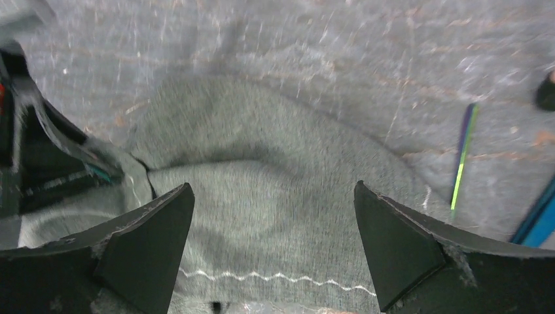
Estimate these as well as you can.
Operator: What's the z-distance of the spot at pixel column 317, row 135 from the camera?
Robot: Around 24.6 cm.
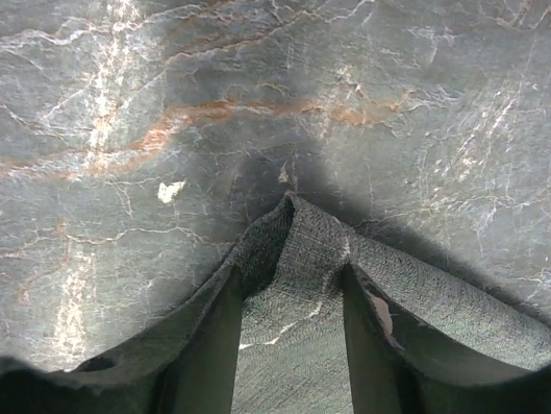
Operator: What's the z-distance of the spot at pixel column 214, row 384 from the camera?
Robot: Around 9.2 cm.
